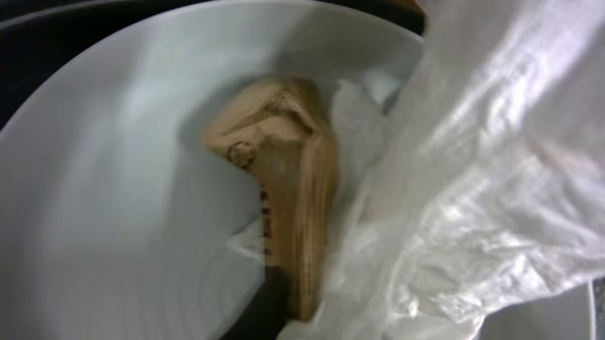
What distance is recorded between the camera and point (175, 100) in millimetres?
107

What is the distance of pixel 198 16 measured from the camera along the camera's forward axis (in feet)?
0.303

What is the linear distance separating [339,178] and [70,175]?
0.093 meters

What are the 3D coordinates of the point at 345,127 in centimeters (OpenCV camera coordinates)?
(1.5, -1.4, 10.1)

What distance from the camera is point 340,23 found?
0.093 metres

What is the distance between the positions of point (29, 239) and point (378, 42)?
0.134 meters

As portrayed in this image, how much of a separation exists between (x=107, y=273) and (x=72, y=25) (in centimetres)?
8.4

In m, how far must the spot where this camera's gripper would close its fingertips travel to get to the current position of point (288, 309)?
0.010

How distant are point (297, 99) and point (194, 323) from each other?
0.085m

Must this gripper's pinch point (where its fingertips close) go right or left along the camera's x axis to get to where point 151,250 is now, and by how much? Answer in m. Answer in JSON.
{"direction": "left", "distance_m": 0.052}

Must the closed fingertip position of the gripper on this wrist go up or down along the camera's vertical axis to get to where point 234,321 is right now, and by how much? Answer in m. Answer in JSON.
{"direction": "down", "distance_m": 0.019}

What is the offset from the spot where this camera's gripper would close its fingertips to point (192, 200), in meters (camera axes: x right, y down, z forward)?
(-0.038, -0.024, 0.014)

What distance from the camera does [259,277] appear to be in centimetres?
10.7

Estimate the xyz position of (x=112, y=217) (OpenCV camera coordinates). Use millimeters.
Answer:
(-67, 17, 108)

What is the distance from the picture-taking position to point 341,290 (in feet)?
0.299

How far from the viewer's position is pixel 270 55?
0.338 ft

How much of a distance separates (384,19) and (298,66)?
3.1 centimetres

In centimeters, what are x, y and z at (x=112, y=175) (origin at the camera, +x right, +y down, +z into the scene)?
(-6.7, 0.2, 10.8)

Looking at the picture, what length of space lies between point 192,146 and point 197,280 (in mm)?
47

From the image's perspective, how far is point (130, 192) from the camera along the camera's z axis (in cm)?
10.8

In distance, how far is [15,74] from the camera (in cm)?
9.9

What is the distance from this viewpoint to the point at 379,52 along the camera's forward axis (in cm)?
9.8
